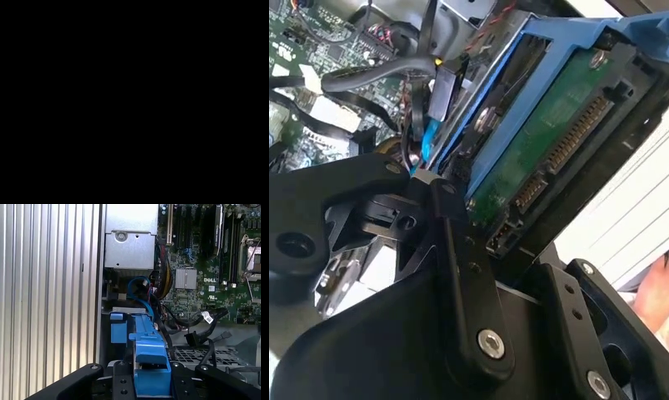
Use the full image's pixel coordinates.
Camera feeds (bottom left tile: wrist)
Input: Measure how much further back pixel (124, 314) is relative to pixel (93, 392). [cm] Tell me briefly.
Output: Something like 11.9 centimeters.
Input: What is the direct line distance between pixel (72, 264) and pixel (123, 291)? [cm] Tell me briefly.
Output: Somewhere around 16.7 centimeters.
Input: If I'm looking through this camera, how far away is pixel (216, 247)? [cm] Tell me briefly.
Output: Close to 27.6 centimeters.
Input: how far away is pixel (72, 264) from the camera in this shot
[cm] Answer in a sentence.
Output: Its depth is about 37.2 centimeters.
Input: Between pixel (156, 256) and pixel (231, 347), which is nearer the lens? Answer in a sentence.
Output: It looks like pixel (156, 256) is nearer.
Input: If I'm looking through this camera, how far away is pixel (123, 291)? [cm] Tell me briefly.
Output: Estimated at 28.4 centimeters.
Input: Please compute the straight-line distance between pixel (231, 347) and pixel (124, 314). [cm] Tell me briefly.
Output: approx 29.0 centimeters
Input: Distance of pixel (216, 247) relative to pixel (93, 392)? [cm] Answer in a sentence.
Output: It's about 28.9 centimeters.
